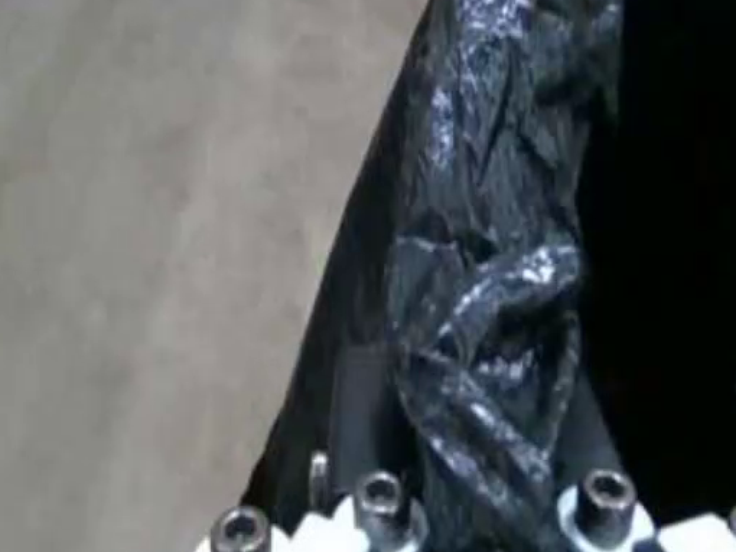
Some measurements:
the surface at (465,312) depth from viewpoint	10cm
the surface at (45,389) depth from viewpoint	58cm
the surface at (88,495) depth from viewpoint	53cm
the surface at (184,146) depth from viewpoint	81cm
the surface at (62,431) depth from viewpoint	56cm
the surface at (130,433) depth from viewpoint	57cm
